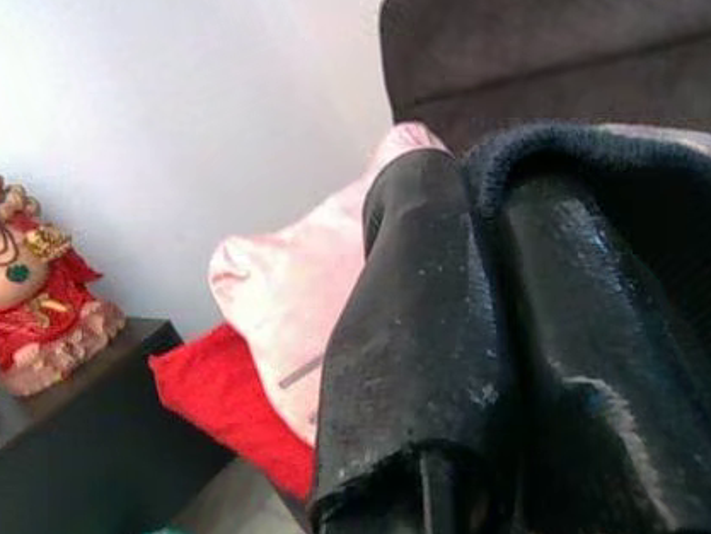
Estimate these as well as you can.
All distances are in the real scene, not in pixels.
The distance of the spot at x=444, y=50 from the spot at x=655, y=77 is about 11.2 inches.
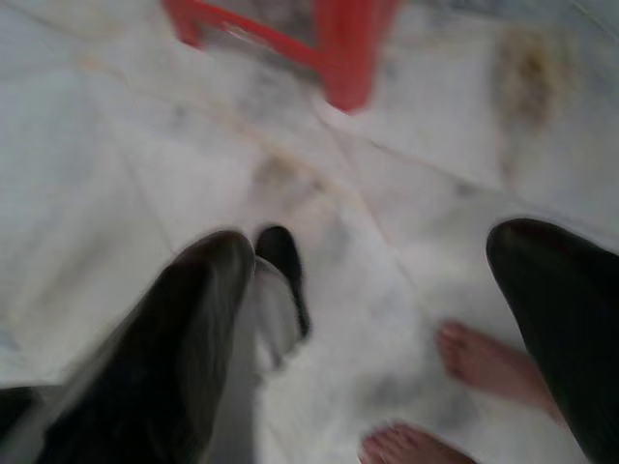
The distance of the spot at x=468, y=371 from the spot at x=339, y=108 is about 18.1 inches.
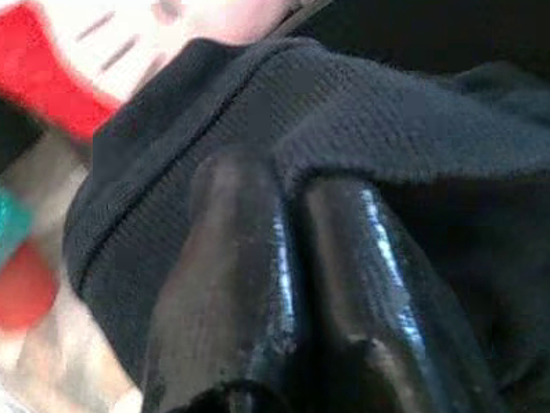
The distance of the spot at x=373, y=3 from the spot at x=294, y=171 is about 9.5 inches.
